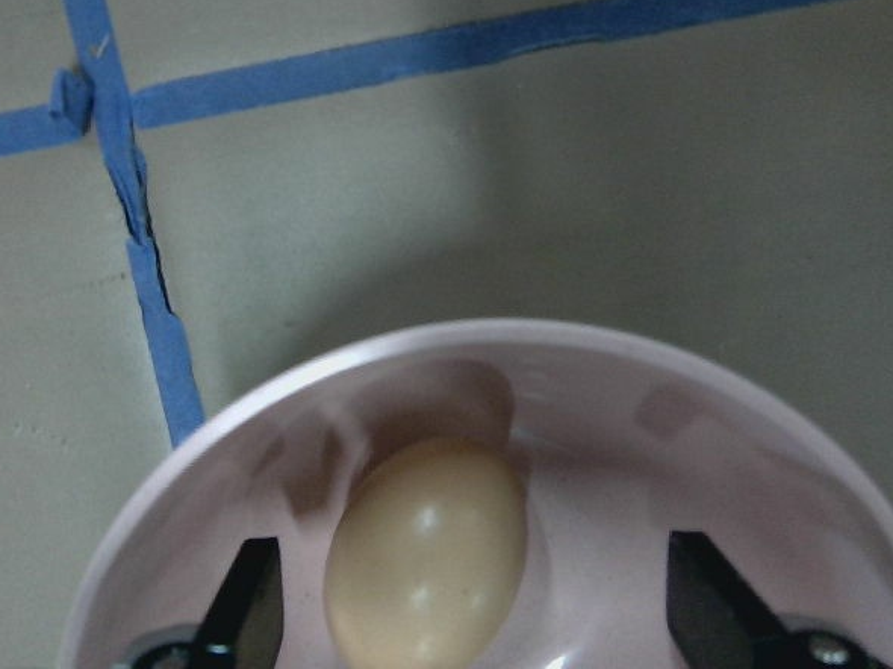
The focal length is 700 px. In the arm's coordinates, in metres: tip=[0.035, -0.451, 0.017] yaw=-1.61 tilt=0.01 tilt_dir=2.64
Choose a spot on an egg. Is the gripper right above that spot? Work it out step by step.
Egg: pixel (427, 559)
Where the gripper would land: (470, 560)
Error right in the image ≈ -0.010 m
Error up in the image ≈ 0.009 m
Image right, in the arm's axes = (cos(yaw), sin(yaw)) = (cos(-1.61), sin(-1.61)) = (-0.039, -0.999)
Image up, in the arm's axes = (-sin(yaw), cos(yaw)) = (0.999, -0.039)
Move = error right × image right + error up × image up = -0.010 × (-0.039, -0.999) + 0.009 × (0.999, -0.039) = (0.009, 0.010) m
Target = tip + move = (0.035, -0.451) + (0.009, 0.010) = (0.044, -0.441) m
Length of the move = √(0.009² + 0.010²) = 0.013 m
Lined up (within 0.02 m)? 0.013 < 0.02, so yes
